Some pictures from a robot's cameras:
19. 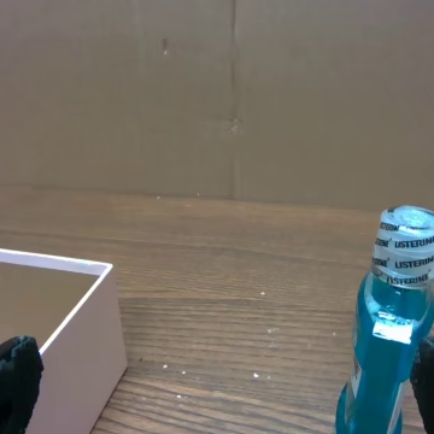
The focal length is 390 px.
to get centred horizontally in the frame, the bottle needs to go left.
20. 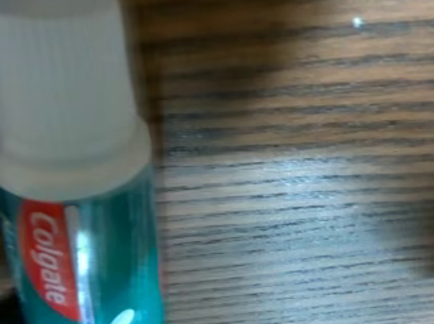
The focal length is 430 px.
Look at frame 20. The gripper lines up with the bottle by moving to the left.
